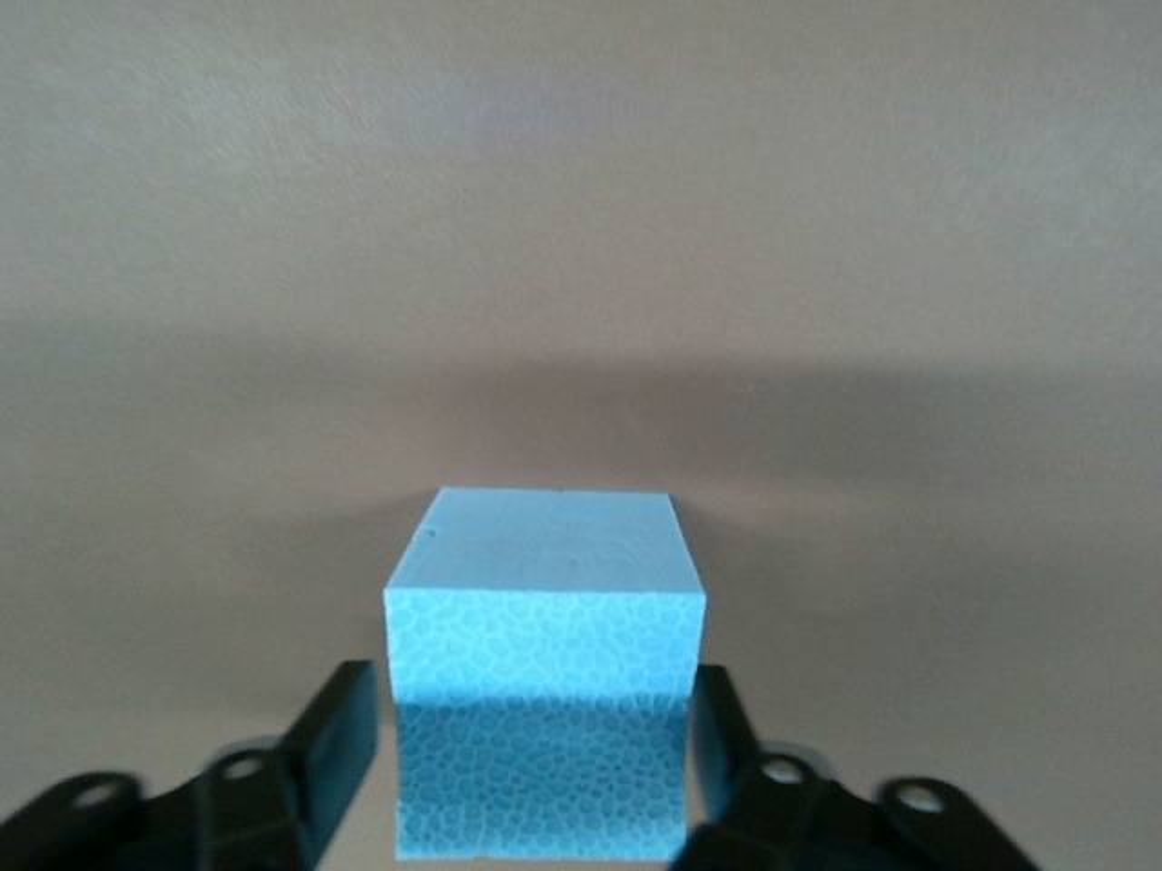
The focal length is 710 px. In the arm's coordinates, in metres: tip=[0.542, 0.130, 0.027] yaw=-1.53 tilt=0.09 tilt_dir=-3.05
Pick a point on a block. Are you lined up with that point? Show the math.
Block: pixel (543, 699)
Where the gripper would land: (539, 693)
Error right in the image ≈ 0.003 m
Error up in the image ≈ 0.014 m
Image right, in the arm's axes = (cos(yaw), sin(yaw)) = (cos(-1.53), sin(-1.53)) = (0.041, -0.999)
Image up, in the arm's axes = (-sin(yaw), cos(yaw)) = (0.999, 0.041)
Move = error right × image right + error up × image up = 0.003 × (0.041, -0.999) + 0.014 × (0.999, 0.041) = (0.014, -0.002) m
Goal = tip + move = (0.542, 0.130) + (0.014, -0.002) = (0.556, 0.128) m
Length of the move = √(0.014² + (-0.002)²) = 0.014 m
Lined up (within 0.02 m)? 0.014 < 0.02, so yes
